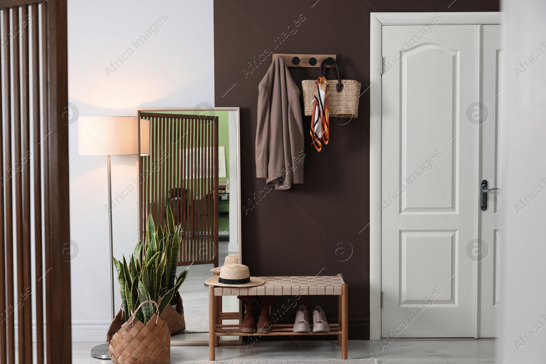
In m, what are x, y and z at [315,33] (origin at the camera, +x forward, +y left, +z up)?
(2.84, -0.29, 1.02)

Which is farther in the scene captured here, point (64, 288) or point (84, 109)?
point (84, 109)

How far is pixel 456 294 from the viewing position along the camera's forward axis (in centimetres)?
288

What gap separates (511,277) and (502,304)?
0.27ft

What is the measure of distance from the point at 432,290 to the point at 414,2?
1991 millimetres

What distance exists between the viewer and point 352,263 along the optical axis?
114 inches

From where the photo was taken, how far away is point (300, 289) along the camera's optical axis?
253 cm

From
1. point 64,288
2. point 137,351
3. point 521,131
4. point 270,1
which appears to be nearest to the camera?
point 521,131

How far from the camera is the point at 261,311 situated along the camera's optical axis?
8.96 feet

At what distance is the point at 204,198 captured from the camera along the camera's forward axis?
2.85 metres

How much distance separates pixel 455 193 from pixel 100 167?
2484 millimetres

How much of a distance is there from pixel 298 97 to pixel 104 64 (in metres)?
1.37

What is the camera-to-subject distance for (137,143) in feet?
9.07

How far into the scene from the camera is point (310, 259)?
2.89 m

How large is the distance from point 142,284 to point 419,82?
7.27ft

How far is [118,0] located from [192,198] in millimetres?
1455

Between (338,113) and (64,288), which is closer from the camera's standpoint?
(64,288)

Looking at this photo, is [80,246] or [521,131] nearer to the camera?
[521,131]

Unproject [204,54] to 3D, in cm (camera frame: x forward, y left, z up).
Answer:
(286, 47, 88)

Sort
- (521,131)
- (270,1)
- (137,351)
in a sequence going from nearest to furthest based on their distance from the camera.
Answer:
(521,131)
(137,351)
(270,1)

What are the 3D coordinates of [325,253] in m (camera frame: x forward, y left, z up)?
(2.89, -0.37, -0.50)

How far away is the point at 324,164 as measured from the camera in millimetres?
2873

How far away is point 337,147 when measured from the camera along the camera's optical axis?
9.40 ft
